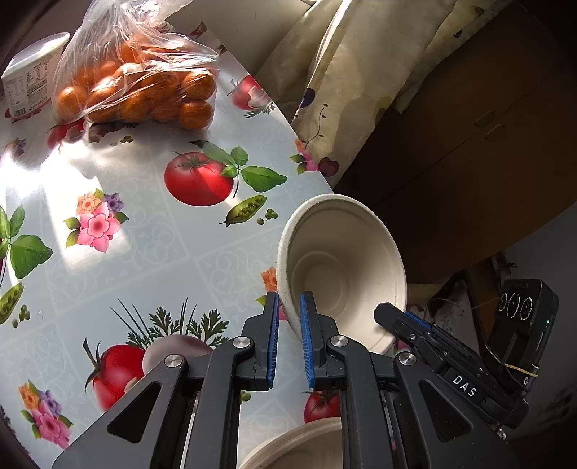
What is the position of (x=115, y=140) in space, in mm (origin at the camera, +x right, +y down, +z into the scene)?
(-171, -101, 155)

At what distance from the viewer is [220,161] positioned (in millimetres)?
214

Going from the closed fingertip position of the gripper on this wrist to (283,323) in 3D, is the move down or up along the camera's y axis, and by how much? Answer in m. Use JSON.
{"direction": "down", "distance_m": 0.034}

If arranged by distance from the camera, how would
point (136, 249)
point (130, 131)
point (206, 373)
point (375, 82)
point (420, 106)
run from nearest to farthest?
point (206, 373) < point (136, 249) < point (130, 131) < point (375, 82) < point (420, 106)

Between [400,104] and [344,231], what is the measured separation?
29.66 inches

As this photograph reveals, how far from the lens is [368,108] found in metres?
0.329

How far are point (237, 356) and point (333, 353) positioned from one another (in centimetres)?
3.6

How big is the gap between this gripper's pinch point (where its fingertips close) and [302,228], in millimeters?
57

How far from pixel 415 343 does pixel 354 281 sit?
8.5 centimetres

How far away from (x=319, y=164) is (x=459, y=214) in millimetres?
589

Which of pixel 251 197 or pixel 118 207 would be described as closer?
pixel 118 207

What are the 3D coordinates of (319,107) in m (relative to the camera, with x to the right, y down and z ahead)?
(0.059, -0.241, 0.343)

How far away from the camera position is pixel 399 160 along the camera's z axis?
0.720 m

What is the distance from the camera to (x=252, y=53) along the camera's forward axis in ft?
1.308

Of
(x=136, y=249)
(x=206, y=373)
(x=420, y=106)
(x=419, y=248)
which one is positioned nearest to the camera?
(x=206, y=373)

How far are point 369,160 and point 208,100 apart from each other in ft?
2.496

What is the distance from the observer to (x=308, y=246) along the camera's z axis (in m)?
0.181

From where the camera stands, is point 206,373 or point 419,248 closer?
point 206,373

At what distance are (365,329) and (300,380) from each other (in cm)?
7.0

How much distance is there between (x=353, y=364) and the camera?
66mm

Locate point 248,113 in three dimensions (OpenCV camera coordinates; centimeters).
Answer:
(-5.1, -16.8, 25.3)

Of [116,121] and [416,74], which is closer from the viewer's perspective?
[116,121]

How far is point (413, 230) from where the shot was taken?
0.770 m

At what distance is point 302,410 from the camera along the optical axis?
149 millimetres

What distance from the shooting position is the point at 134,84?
0.131 m

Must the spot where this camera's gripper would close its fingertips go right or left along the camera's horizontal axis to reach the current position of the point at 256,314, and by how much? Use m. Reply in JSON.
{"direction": "left", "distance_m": 0.024}

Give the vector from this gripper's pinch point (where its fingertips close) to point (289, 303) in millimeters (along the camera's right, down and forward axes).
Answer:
(2, -1, -11)
